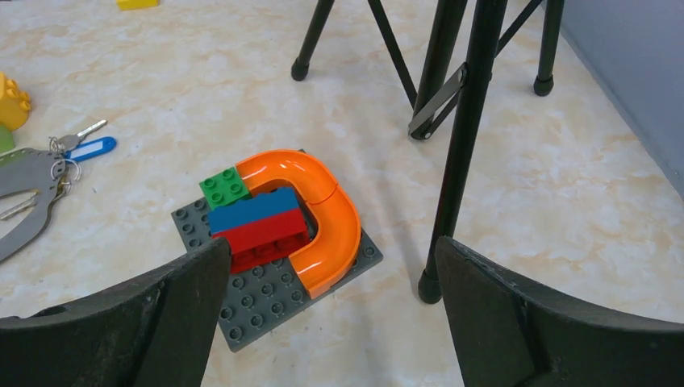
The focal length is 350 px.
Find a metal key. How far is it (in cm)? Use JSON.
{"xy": [69, 141], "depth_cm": 34.4}
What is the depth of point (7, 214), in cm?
29.9
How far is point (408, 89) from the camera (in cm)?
31.7
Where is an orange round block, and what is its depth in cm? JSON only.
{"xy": [278, 168], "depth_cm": 29.4}
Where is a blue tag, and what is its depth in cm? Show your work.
Pixel: (98, 147)
Edges: (65, 157), (116, 142)
Span in the image = √((116 − 65)² + (157 − 142)²) = 53 px
Actual span ≈ 4.8 cm
Distance from the camera = focal length × actual span ÷ span in the image = 350 × 4.8 ÷ 53 = 31.7 cm
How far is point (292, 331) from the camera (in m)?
0.248
